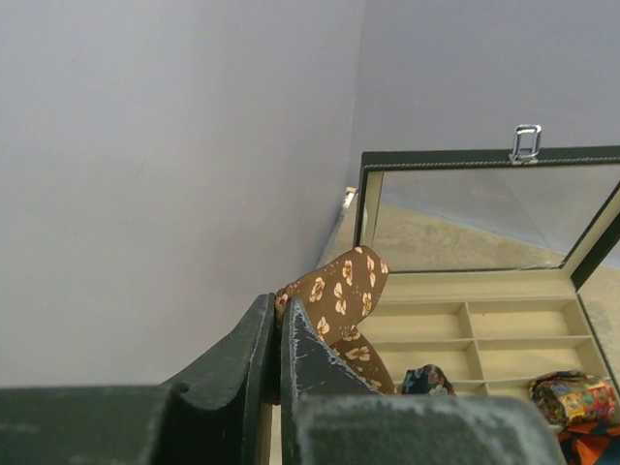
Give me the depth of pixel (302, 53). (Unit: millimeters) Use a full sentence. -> Measured from the camera, pixel (302, 53) is 414 millimeters away.
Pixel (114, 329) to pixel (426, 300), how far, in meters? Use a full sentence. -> The Euclidean distance from pixel (114, 329) to pixel (426, 300) measures 0.471 meters.
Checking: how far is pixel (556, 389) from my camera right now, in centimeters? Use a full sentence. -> In this image, the depth of pixel (556, 389) is roughly 52.1 centimeters.
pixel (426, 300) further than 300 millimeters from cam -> yep
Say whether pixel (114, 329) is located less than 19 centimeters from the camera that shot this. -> nope
